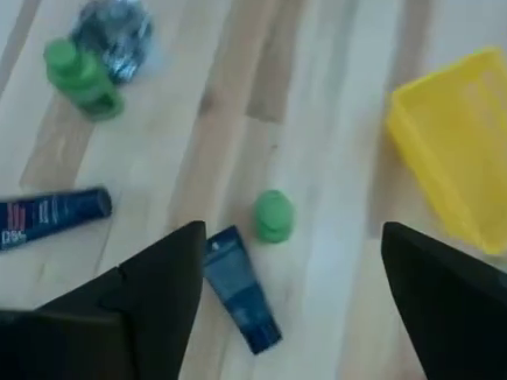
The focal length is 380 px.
Query: Trimming one side off the image so that the basket at (x=500, y=177) stays in, which side goes, the left or right?
Result: Left
Query: Sweeping the short green bottle at (x=76, y=71) away from the dark navy tube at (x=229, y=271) means moving it which way in the image, left or right?
Result: Left
Query: Switching this landscape shot to portrait by rotating it 90 degrees to the left, is the short green bottle at (x=76, y=71) below or above the dark navy tube?
Result: Below
Query: Suppose the wrist-camera picture is spun 180 degrees. Of the dark navy tube or the short green bottle at (x=76, y=71), which ends up closer to the image's top?
Result: The dark navy tube
